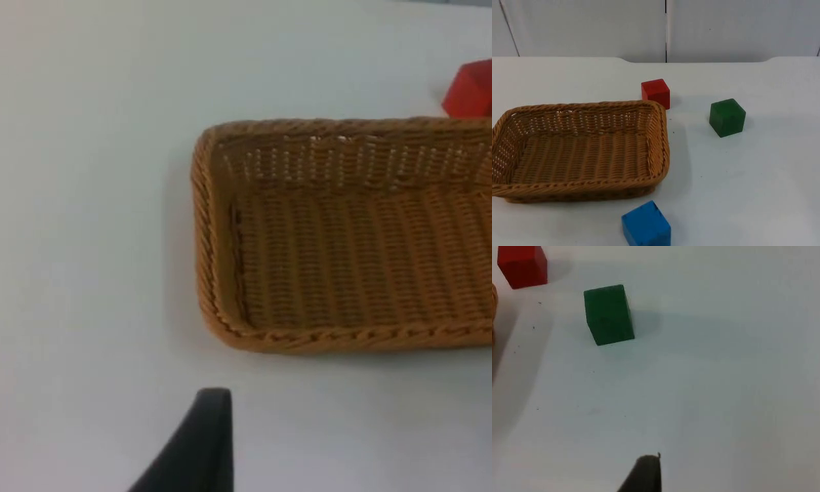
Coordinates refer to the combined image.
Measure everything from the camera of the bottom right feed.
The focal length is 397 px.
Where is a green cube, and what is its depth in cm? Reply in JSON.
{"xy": [607, 315], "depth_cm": 45.7}
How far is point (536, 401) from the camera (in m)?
0.46
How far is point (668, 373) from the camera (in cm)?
47.2
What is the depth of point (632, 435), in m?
0.43
